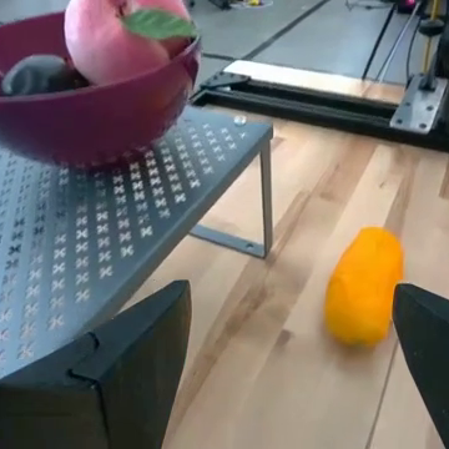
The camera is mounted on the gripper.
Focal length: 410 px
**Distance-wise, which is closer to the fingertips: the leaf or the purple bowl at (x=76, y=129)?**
purple bowl

